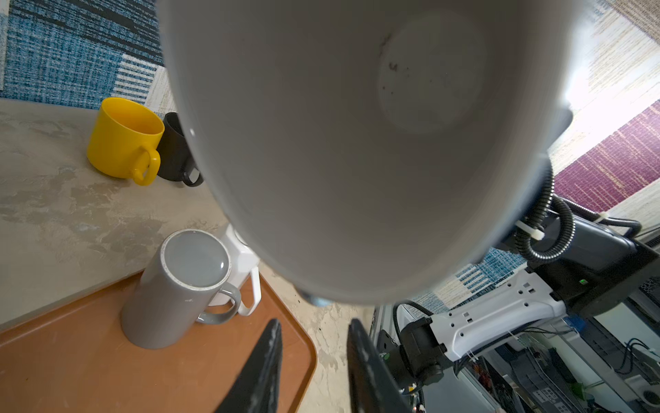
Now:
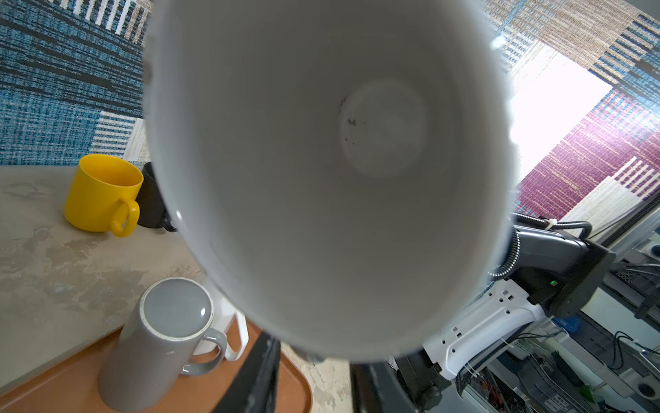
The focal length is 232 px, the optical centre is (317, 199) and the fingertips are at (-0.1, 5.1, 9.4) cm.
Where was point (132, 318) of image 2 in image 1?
[152, 263]
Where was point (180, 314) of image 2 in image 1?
[199, 265]
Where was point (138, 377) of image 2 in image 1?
[157, 319]
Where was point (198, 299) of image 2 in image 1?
[216, 253]
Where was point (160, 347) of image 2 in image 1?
[179, 293]
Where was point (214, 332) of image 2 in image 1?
[230, 287]
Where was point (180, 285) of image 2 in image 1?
[199, 237]
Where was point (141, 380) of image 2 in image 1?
[160, 322]
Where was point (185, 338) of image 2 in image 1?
[203, 288]
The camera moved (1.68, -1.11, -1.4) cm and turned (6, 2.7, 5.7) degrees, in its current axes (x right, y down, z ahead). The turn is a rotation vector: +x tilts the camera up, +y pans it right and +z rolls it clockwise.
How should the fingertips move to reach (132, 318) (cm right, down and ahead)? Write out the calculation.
Match in image 1: (152, 263)
Lens distortion: small
Corrected for the turn = (152, 263) rotated by (-6, -2.7, -5.7) degrees = (137, 311)
Disparity in y = 311 - 318 = -7 px, too small to triangulate
Depth: about 23.2 cm
Right of the camera: about -18.5 cm
Down from the camera: about 11.2 cm
Offset = (right, down, depth) - fingertips = (-18.5, 11.2, 23.2) - (-0.1, 5.1, 9.4) = (-18.4, 6.1, 13.8) cm
Between the fingers? no
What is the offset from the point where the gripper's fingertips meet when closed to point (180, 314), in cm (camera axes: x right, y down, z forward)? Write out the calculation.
Match in image 1: (199, 265)
Lens distortion: small
Corrected for the turn = (199, 265) rotated by (-6, -2.7, -5.7) degrees = (189, 307)
Disparity in x = 189 - 180 = 9 px, too small to triangulate
Depth: about 24.9 cm
Right of the camera: about -14.6 cm
Down from the camera: about 11.6 cm
Offset = (right, down, depth) - fingertips = (-14.6, 11.6, 24.9) - (-0.1, 5.1, 9.4) = (-14.5, 6.5, 15.5) cm
Between the fingers? no
